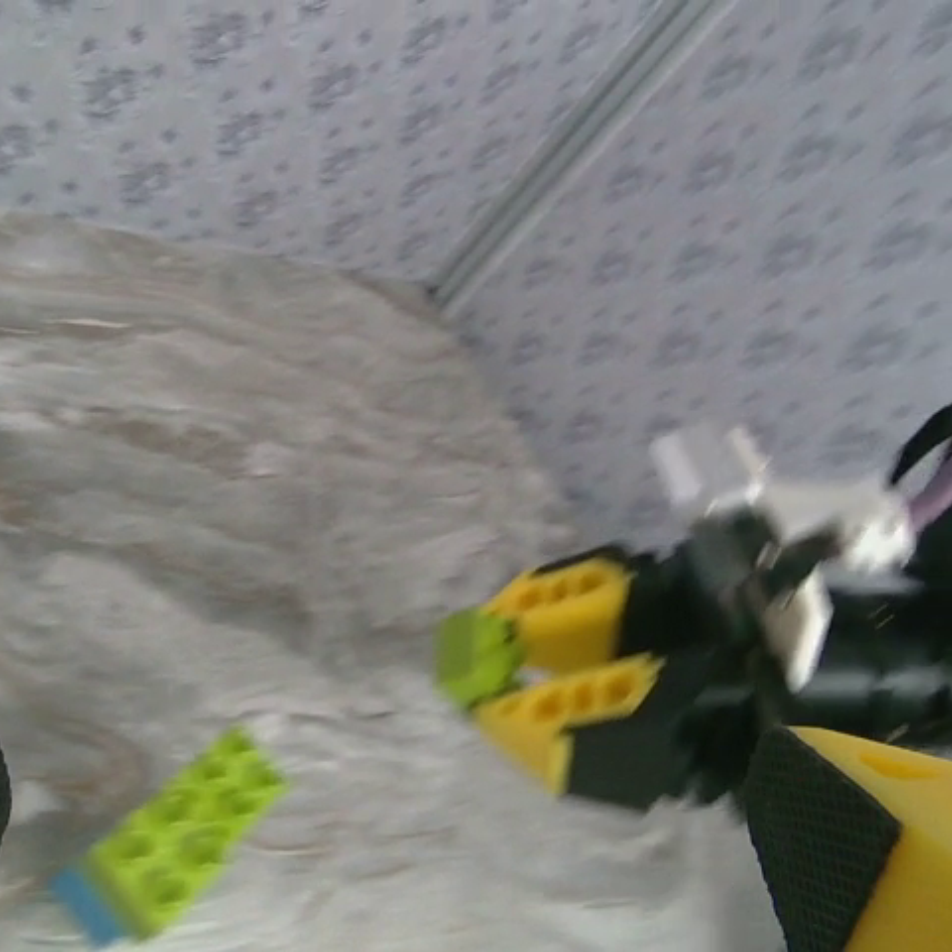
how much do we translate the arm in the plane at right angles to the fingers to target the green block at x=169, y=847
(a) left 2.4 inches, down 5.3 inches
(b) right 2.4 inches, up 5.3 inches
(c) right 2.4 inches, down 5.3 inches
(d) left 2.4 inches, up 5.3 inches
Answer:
a
